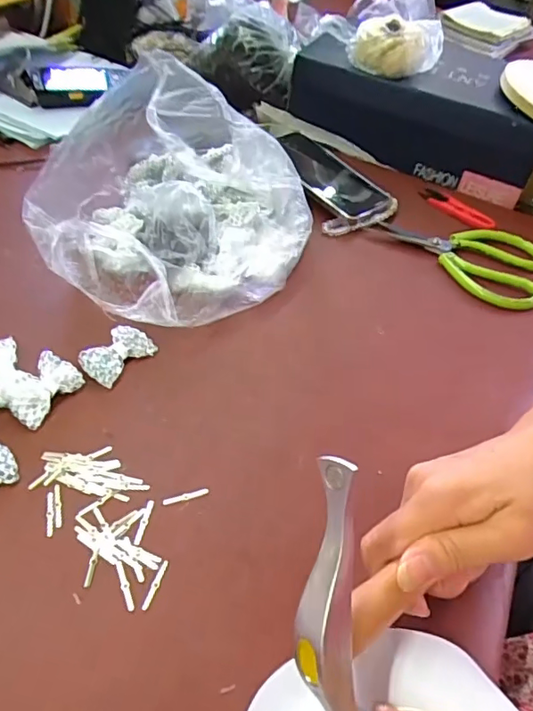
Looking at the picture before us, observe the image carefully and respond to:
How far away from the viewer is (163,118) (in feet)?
1.576

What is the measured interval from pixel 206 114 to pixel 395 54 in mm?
299

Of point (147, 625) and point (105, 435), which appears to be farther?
point (105, 435)

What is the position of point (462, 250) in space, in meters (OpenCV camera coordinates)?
(0.209, -0.112, 0.588)

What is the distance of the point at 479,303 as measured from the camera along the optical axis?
54.2 centimetres

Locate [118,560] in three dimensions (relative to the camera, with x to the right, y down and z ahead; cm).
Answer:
(-8.8, 12.2, 32.7)

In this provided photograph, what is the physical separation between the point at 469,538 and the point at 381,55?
1.928 feet

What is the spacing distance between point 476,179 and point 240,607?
23.04 inches

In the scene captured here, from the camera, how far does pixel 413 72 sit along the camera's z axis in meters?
0.663

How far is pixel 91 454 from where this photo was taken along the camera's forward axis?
374mm

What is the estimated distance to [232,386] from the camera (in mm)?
437

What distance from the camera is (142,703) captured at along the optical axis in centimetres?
28.1

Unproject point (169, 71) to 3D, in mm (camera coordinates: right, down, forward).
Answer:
(-84, -246, 476)

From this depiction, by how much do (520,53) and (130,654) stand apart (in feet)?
4.259

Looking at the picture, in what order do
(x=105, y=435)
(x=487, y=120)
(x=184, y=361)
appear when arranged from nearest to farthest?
(x=105, y=435), (x=184, y=361), (x=487, y=120)

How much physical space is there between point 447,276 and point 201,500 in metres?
0.352

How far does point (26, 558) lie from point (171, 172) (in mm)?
413

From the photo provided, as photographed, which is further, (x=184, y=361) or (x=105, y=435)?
(x=184, y=361)

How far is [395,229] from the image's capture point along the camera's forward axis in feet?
1.981

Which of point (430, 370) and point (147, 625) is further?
point (430, 370)

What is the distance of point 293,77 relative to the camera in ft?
2.412

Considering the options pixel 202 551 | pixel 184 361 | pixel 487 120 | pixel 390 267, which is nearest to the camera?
pixel 202 551

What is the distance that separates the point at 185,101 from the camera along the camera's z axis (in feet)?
1.576
